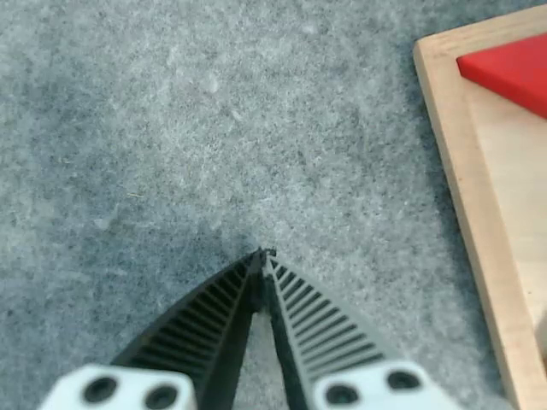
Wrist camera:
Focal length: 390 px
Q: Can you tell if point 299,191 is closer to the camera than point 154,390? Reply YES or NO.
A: NO
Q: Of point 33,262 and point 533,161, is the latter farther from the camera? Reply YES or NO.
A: NO
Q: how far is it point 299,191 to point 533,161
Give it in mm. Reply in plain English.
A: The direct distance between point 299,191 and point 533,161 works out to 76 mm.
